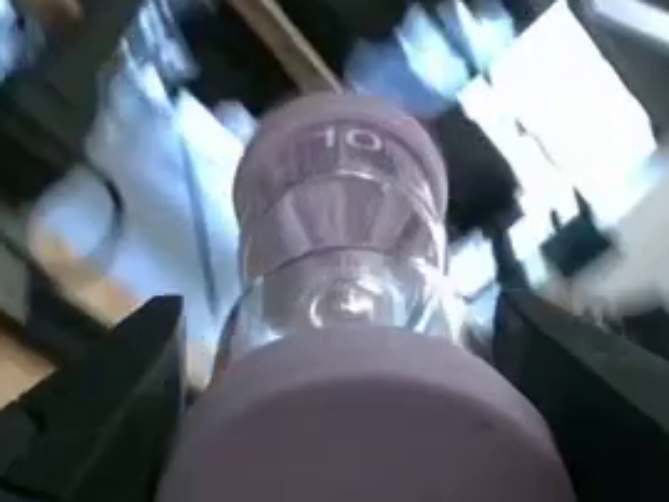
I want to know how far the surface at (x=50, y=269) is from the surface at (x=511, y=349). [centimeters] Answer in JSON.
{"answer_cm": 61.5}

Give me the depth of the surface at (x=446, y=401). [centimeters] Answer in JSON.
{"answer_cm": 7.7}

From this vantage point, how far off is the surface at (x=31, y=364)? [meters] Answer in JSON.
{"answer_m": 0.574}

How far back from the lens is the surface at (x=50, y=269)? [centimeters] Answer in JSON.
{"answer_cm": 65.8}

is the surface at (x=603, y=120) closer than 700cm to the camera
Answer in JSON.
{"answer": true}

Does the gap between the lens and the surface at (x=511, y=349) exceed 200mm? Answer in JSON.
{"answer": false}

